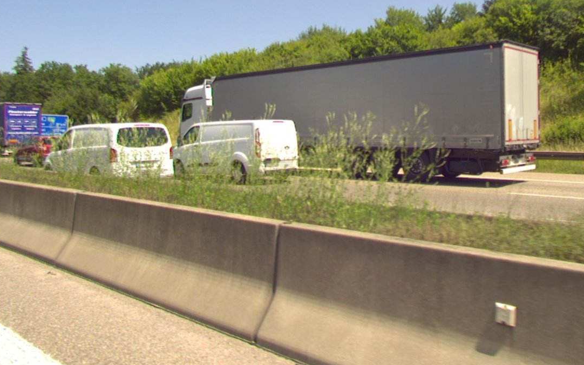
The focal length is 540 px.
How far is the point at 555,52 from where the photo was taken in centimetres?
1509

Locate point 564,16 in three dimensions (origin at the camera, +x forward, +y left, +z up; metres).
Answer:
(28.04, -15.20, 8.92)

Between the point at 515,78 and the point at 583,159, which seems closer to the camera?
the point at 515,78

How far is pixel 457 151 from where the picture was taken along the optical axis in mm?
15712

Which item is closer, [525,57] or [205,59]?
[525,57]

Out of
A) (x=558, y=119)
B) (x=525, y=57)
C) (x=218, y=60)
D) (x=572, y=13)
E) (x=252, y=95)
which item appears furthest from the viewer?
(x=218, y=60)

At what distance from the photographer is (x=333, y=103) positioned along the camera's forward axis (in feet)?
61.3

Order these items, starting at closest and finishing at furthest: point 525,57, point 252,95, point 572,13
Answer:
point 525,57, point 252,95, point 572,13

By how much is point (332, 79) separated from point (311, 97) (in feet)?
3.97

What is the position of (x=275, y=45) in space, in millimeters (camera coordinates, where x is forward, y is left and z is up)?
(46704, 1377, 11669)

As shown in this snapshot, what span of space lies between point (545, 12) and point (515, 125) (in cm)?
1871

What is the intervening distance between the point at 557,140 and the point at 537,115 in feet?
5.87

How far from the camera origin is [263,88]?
70.1ft

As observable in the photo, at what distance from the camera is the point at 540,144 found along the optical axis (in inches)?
570

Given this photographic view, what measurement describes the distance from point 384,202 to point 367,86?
632cm

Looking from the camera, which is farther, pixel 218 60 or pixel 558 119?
pixel 218 60

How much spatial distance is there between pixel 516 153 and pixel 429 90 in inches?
122

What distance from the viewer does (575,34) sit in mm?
27406

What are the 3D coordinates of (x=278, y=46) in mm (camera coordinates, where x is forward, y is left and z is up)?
(46165, 1116, 11537)

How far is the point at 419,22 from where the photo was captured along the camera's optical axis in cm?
3748

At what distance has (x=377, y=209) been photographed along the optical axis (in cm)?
1123

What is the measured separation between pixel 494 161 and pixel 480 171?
1.11m

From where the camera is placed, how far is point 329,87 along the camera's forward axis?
18.7 metres
